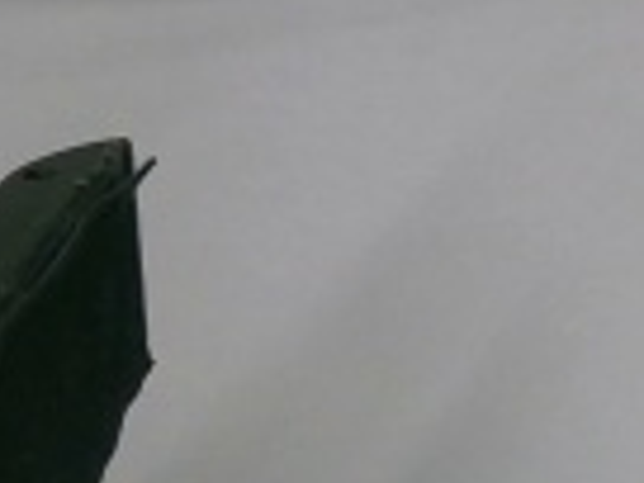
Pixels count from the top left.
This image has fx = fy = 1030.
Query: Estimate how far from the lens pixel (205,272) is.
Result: Pixel (205,272) sits about 7.8 inches away.
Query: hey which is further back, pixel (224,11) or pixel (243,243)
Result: Pixel (224,11).
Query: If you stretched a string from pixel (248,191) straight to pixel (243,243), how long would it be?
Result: About 0.5 inches, straight-line.
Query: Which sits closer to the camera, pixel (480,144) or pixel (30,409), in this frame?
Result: Pixel (30,409) is closer to the camera.
